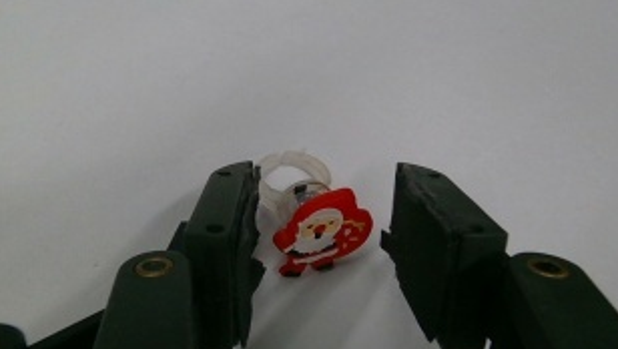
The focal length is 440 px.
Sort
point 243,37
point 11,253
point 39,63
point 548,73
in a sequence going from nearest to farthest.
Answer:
point 11,253 → point 39,63 → point 243,37 → point 548,73

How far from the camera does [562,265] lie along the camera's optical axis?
0.07m

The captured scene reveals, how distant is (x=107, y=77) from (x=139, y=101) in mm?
12

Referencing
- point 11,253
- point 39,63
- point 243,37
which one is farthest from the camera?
point 243,37

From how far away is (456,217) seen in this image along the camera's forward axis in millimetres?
77

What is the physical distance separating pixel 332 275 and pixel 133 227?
0.05 metres

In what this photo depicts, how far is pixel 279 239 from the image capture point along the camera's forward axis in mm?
95

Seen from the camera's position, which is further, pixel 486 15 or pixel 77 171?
pixel 486 15

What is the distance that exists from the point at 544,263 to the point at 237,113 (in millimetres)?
89

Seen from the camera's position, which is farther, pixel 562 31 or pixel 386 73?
pixel 562 31

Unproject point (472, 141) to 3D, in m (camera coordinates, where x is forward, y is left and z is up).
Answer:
(0.145, -0.054, 0.011)

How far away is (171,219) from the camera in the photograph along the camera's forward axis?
10.7cm

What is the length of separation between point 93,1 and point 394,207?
4.45 inches

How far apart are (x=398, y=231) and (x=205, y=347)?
4.7 centimetres

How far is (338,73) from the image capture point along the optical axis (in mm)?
146

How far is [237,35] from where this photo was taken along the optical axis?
0.14 meters

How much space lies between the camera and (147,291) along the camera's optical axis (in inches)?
2.40

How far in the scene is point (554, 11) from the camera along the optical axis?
0.20m

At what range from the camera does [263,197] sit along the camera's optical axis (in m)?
0.12

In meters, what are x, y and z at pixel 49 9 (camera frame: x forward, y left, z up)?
(0.131, 0.079, 0.050)

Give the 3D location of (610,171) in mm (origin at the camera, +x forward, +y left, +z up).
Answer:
(153, -105, 1)
